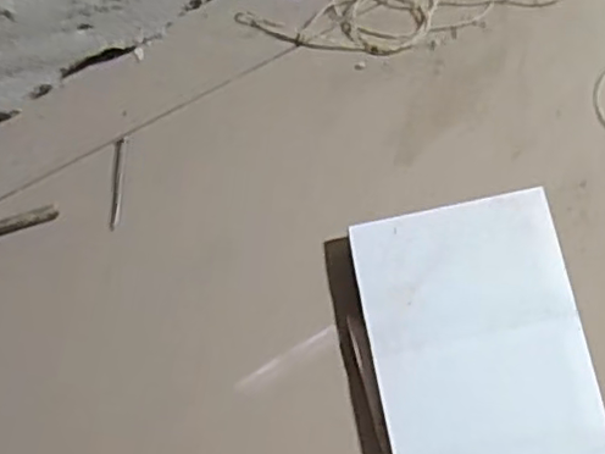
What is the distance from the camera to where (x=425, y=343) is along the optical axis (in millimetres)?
343

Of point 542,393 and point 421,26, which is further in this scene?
point 421,26

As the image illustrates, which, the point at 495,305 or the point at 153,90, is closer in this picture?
the point at 495,305

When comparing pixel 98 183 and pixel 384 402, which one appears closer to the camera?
pixel 384 402

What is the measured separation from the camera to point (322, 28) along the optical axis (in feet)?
1.349

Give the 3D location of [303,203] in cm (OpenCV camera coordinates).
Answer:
(0.1, -1.2, 39.0)

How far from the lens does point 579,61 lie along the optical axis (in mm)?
383

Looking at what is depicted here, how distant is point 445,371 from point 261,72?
18.9 cm

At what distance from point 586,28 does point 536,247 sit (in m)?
0.130

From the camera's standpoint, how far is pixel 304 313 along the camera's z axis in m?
0.373

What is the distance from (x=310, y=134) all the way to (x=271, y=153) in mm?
23

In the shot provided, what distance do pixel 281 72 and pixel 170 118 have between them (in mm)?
64

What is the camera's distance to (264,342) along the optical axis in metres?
0.375

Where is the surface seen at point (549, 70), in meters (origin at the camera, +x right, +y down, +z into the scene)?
(0.131, -0.083, 0.384)

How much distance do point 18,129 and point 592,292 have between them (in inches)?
12.11

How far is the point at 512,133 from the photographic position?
0.380 metres

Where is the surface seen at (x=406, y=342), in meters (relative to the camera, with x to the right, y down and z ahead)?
(0.049, 0.054, 0.344)

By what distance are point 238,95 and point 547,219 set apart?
0.176m

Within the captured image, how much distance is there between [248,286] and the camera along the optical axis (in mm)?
384

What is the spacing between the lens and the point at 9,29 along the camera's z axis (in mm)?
360

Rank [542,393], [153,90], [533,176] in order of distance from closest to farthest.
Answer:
[542,393] → [533,176] → [153,90]

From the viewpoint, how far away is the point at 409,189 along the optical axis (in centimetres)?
38.3

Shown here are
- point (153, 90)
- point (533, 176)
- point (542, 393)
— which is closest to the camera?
point (542, 393)
